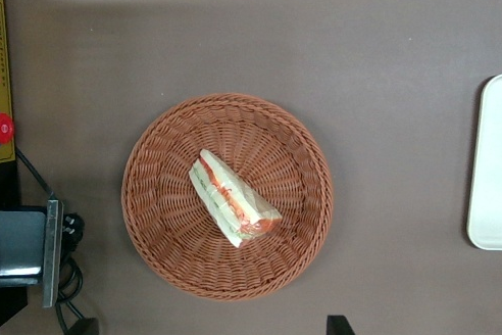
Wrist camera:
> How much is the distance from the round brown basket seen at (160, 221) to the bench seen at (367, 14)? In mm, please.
Close to 430 millimeters.
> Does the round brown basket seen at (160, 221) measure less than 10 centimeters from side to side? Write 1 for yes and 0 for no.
0
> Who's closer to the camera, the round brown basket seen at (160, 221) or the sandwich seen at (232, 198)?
Should be the sandwich.
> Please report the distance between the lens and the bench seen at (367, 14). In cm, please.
Looks like 57.2 centimeters.
